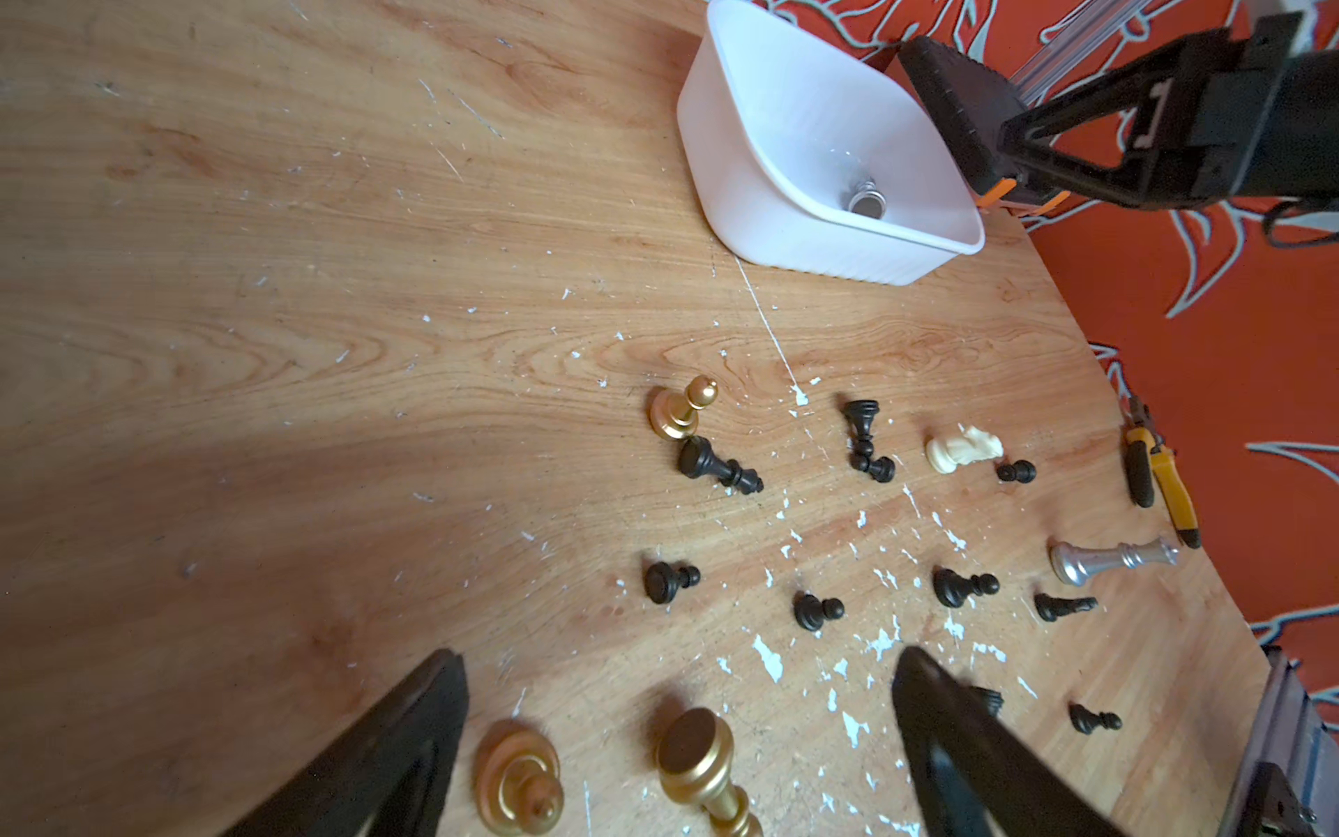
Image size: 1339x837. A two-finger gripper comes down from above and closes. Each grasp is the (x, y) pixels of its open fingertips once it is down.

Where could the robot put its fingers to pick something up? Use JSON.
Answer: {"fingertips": [[640, 702], [722, 804]]}

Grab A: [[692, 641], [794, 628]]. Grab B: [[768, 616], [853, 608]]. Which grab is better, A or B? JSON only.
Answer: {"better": "B", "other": "misses"}

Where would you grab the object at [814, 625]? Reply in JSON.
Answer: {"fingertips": [[801, 660], [820, 568]]}

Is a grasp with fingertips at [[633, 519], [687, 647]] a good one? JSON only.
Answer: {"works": true}

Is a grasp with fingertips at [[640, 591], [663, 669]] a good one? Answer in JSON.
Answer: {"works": false, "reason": "finger_hits_object"}

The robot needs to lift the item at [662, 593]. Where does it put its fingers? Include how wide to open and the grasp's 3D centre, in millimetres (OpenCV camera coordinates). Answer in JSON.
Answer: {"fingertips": [[656, 544], [675, 617]], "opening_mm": 29, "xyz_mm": [-5, 70, 200]}

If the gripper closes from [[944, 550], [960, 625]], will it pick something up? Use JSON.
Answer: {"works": true}

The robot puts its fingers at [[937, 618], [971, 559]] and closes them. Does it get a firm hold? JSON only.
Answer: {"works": true}

